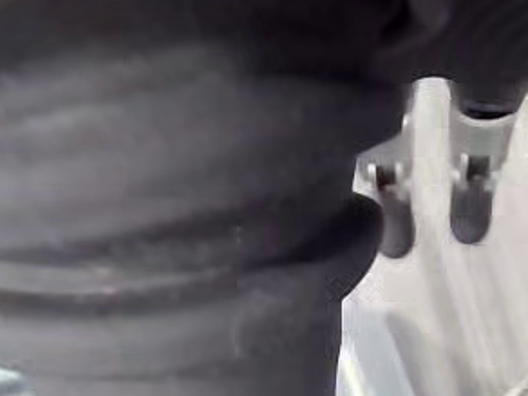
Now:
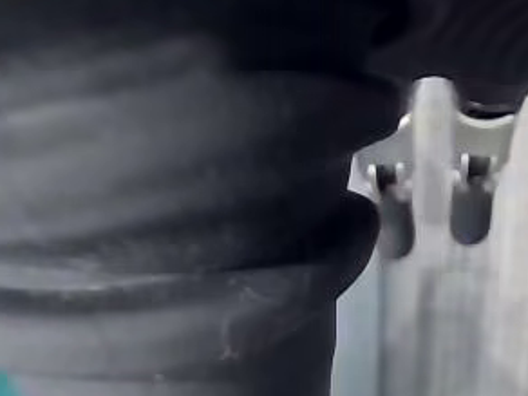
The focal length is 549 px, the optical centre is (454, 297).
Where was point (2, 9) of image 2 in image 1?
on the gripper
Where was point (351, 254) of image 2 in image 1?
on the gripper
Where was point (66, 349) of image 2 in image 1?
on the gripper
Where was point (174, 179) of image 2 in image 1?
on the gripper
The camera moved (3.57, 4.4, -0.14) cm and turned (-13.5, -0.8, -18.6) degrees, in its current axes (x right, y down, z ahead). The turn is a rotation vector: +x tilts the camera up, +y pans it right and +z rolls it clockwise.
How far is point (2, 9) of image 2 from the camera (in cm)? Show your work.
Match in image 1: it moves with the camera, so can't triangulate
Depth by eye ≈ 3.9 cm
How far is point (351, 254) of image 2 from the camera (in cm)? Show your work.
Match in image 1: it moves with the camera, so can't triangulate
Depth by eye ≈ 6.5 cm
